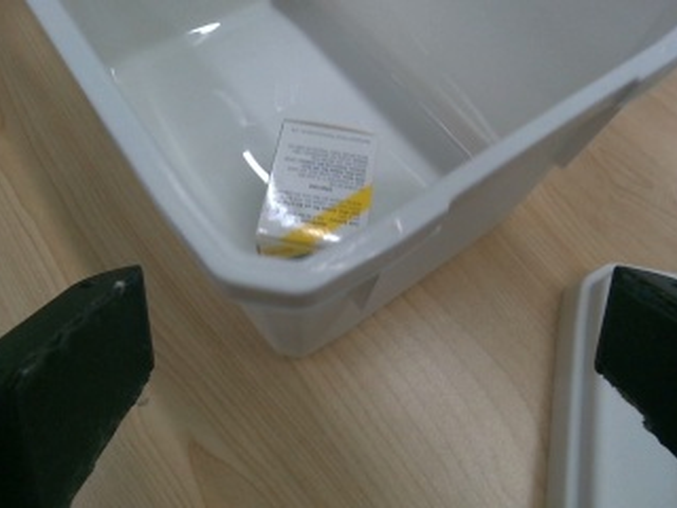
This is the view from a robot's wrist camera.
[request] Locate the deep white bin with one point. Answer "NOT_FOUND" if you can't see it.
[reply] (328, 278)
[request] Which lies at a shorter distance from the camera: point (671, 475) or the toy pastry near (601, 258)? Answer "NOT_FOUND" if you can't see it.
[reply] NOT_FOUND
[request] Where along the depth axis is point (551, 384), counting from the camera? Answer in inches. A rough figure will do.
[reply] 9 inches
